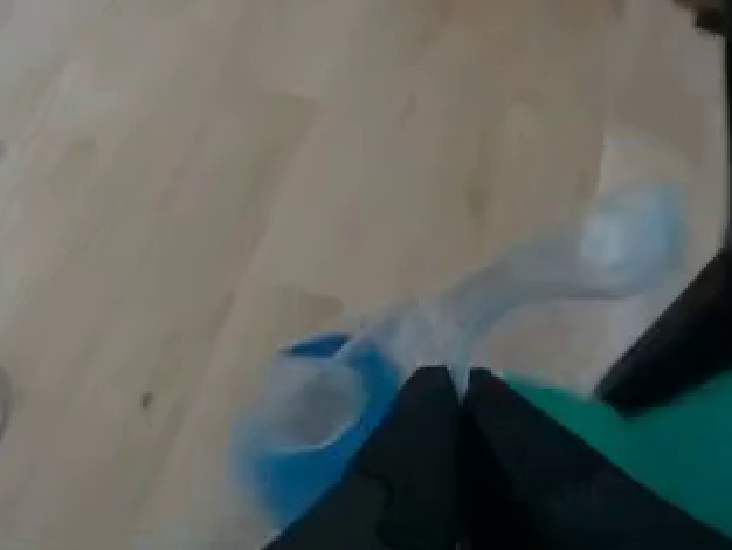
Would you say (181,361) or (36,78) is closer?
(181,361)

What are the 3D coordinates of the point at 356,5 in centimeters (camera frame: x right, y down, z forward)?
(-0.5, -13.8, 38.7)

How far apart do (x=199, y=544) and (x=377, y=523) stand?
8.17 inches

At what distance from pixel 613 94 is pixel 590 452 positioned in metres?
0.302

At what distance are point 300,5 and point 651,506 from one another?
365 mm

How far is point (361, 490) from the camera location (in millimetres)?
69

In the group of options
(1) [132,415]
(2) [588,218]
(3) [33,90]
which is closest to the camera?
(1) [132,415]

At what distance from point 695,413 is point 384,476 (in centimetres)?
5.8

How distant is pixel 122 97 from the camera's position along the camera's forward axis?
1.183 feet

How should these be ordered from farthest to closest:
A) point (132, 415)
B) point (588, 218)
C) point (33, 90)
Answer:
point (33, 90), point (588, 218), point (132, 415)

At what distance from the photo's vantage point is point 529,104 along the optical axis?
34.6 cm

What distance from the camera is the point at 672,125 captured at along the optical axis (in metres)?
0.335

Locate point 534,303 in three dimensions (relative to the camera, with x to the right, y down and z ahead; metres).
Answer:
(0.065, 0.011, 0.292)

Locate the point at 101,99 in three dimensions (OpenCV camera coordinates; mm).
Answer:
(-125, -83, 361)

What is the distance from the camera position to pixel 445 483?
0.071 metres

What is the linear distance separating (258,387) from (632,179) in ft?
0.587

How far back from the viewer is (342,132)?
342 millimetres

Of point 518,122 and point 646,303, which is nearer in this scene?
point 646,303

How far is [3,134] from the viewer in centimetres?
35.2

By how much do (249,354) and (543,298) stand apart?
4.53 inches

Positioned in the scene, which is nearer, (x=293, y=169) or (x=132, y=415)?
(x=132, y=415)

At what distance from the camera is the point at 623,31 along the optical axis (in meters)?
0.368

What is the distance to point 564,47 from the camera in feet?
1.196
